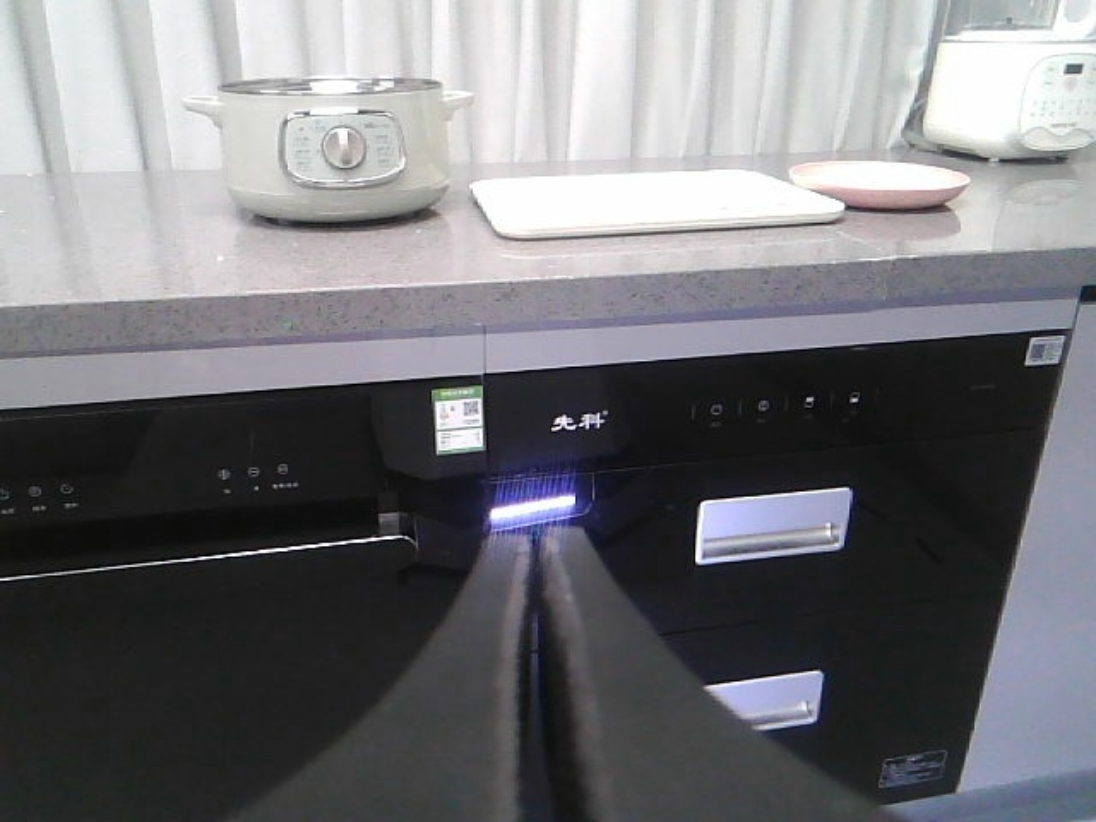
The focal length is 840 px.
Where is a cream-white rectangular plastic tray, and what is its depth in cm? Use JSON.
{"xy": [523, 218], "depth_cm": 85.8}
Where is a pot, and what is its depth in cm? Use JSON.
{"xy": [317, 149], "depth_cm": 81.0}
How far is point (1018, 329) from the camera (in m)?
0.827
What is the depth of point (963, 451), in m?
0.872
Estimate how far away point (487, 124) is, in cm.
128.7
